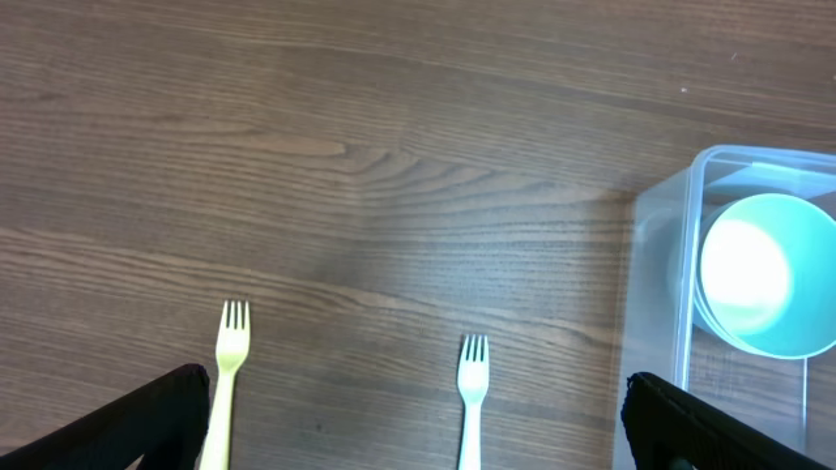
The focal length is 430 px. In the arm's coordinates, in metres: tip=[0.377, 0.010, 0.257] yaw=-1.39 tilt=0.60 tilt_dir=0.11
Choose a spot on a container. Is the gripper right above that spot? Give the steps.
Container: at (773, 392)
Going straight down, the gripper lands at: (401, 321)
Offset right in the picture ≈ 0.319 m
Offset up in the picture ≈ -0.058 m
Picture right, in the arm's axes = (cos(yaw), sin(yaw)) = (cos(-1.39), sin(-1.39)) = (0.180, -0.984)
Picture up, in the arm's axes = (-sin(yaw), cos(yaw)) = (0.984, 0.180)
Move = offset right * picture right + offset up * picture up = 0.319 * (0.180, -0.984) + (-0.058) * (0.984, 0.180) = (0.000, -0.324) m
Goal = tip + move = (0.377, 0.010) + (0.000, -0.324) = (0.377, -0.314) m
Distance to move = sqrt(0.000^2 + (-0.324)^2) = 0.324 m
Lined up (within 0.02 m)? 0.324 >= 0.02, so no
